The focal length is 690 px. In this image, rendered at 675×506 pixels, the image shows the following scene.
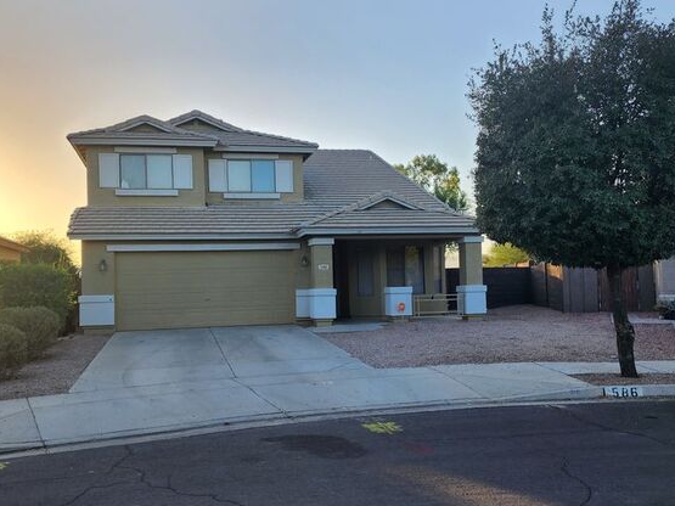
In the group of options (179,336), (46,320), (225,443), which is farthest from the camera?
(179,336)

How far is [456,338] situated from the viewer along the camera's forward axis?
1651 centimetres

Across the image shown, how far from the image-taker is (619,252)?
36.2ft

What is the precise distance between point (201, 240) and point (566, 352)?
1097 cm

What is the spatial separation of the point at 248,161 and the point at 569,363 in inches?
514

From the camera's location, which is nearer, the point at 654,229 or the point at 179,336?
the point at 654,229

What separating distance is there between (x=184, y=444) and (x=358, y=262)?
15353 mm

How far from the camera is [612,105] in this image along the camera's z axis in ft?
35.1

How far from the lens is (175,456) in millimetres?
7411

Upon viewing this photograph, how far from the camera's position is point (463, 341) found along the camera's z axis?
16.1 m

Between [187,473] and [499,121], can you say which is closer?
[187,473]

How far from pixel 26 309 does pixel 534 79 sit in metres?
11.1

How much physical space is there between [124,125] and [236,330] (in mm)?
7356

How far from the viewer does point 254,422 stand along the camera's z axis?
9187mm

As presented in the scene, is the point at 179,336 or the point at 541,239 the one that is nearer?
the point at 541,239

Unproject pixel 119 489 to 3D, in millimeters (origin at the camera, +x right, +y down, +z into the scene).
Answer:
(-1982, 2153, 6208)

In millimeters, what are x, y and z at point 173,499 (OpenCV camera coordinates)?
(-1417, 2124, 5898)

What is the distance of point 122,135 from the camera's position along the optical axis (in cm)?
2092

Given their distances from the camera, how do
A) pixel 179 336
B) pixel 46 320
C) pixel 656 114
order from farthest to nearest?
pixel 179 336
pixel 46 320
pixel 656 114

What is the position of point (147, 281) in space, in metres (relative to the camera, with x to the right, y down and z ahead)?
(-5.64, 0.85, 20.31)

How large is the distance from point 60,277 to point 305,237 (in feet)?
23.3

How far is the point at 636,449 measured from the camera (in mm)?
7496

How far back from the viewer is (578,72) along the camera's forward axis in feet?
35.7
